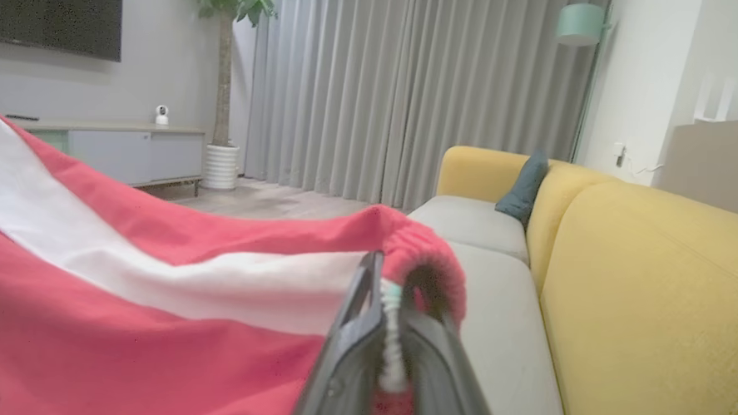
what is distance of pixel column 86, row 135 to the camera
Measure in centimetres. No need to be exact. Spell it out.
Two hundred twenty-four centimetres
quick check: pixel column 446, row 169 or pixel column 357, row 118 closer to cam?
Pixel column 446, row 169
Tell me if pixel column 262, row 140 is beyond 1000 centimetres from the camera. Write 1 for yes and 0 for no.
0
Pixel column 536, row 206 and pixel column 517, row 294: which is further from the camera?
Pixel column 536, row 206
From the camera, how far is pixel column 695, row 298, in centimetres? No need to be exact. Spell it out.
Forty-two centimetres
